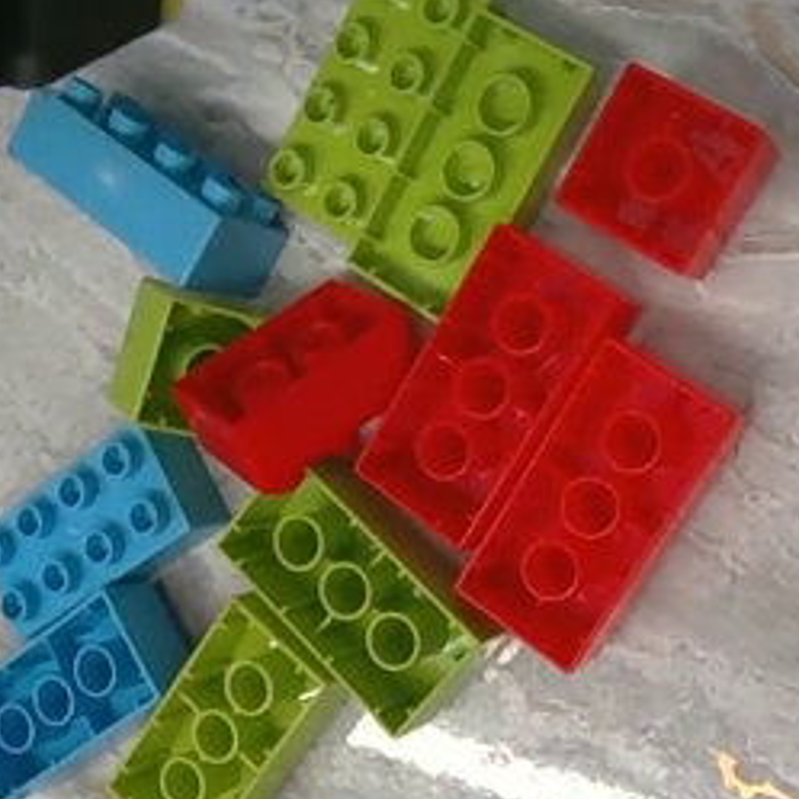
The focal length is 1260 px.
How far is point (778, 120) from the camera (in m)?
0.261
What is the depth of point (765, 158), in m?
0.249
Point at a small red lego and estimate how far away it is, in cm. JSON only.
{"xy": [669, 174], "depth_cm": 25.2}
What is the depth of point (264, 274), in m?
0.309
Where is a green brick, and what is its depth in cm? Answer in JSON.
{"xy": [248, 704], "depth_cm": 29.9}
